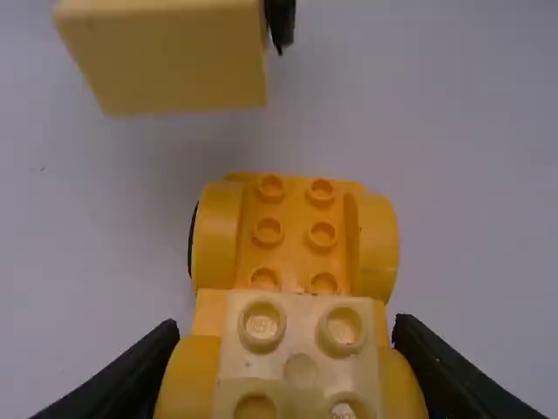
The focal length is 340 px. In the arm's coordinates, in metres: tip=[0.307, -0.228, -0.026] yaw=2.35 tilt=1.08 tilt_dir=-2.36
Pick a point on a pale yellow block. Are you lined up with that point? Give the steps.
Pale yellow block: pixel (301, 350)
Where the gripper would land, going straight down: (288, 336)
Offset right in the picture ≈ 0.003 m
Offset up in the picture ≈ -0.010 m
Picture right, in the arm's axes = (cos(yaw), sin(yaw)) = (cos(2.35), sin(2.35)) = (-0.703, 0.711)
Picture up, in the arm's axes = (-sin(yaw), cos(yaw)) = (-0.711, -0.703)
Move = offset right · picture right + offset up · picture up = 0.003 · (-0.703, 0.711) + (-0.010) · (-0.711, -0.703) = (0.005, 0.009) m
New position = tip + move = (0.307, -0.228) + (0.005, 0.009) = (0.312, -0.219) m
Distance to move = √(0.005² + 0.009²) = 0.010 m
Lined up (within 0.02 m)? 0.010 < 0.02, so yes
